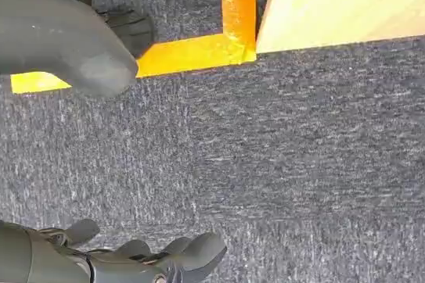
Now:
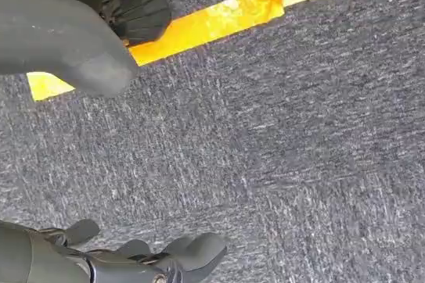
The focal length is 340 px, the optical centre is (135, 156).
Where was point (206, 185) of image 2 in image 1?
[159, 203]
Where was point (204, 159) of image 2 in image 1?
[161, 179]
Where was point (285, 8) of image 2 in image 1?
[257, 54]
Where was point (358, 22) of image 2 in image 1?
[319, 81]
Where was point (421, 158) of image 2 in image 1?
[351, 215]
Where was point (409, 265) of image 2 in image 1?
out of view
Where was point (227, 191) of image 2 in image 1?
[177, 213]
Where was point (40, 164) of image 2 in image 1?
[8, 154]
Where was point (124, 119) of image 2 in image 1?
[94, 127]
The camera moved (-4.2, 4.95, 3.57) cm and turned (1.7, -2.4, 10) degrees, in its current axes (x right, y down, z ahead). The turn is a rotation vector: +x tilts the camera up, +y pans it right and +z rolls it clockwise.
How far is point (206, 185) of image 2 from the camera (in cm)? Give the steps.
In image 1: (159, 203)
Lens distortion: small
With the camera's turn undone = (159, 203) rotated by (-1.7, 2.4, -10) degrees = (182, 207)
Disparity in x = 182 - 206 = -24 px
Pixels from centre = 182 - 135 = 47 px
Depth = (focal length · move right - pixels from centre · move ahead) / disparity = (340 · (-4.2) - 47 · 3.57) / (-24) = (-1428 - 167.79) / (-24) = -1595.79 / (-24) = 66.5 cm
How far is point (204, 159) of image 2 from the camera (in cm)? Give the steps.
In image 1: (161, 179)
Lens distortion: small
With the camera's turn undone = (161, 179) rotated by (-1.7, 2.4, -10) degrees = (180, 183)
Disparity in x = 180 - 204 = -24 px
Pixels from centre = 180 - 135 = 45 px
Depth = (focal length · move right - pixels from centre · move ahead) / disparity = (340 · (-4.2) - 45 · 3.57) / (-24) = (-1428 - 160.65) / (-24) = -1588.65 / (-24) = 66.2 cm
